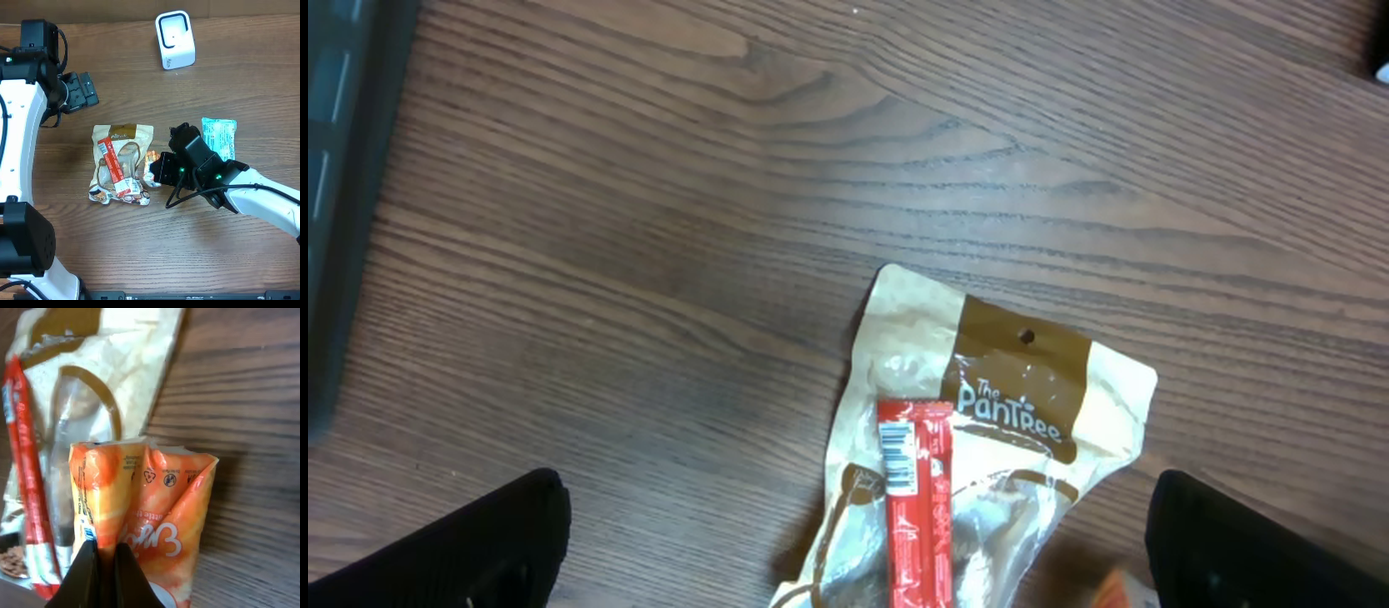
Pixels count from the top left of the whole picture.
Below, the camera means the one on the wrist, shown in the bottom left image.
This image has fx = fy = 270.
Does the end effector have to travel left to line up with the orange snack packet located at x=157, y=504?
No.
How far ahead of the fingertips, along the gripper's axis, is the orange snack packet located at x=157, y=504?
1.0 centimeters.
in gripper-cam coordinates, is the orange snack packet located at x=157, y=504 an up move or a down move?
Up.
